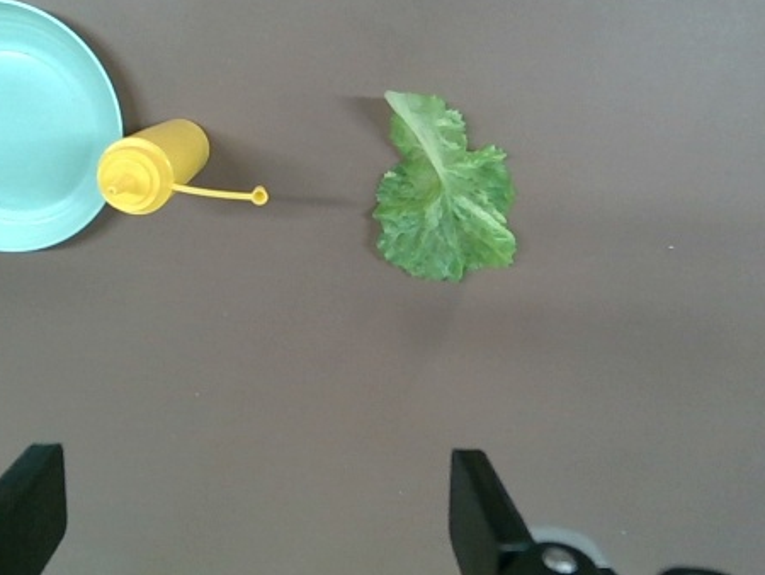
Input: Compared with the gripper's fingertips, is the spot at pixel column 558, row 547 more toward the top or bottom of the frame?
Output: The spot at pixel column 558, row 547 is closer to the bottom edge than the gripper's fingertips.
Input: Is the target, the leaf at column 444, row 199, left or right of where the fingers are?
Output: Right, as far as I can tell.
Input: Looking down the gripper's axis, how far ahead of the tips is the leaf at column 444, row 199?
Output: 0.362 m forward.
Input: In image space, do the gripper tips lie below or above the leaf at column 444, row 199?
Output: In the photo, the gripper tips are below the leaf at column 444, row 199.
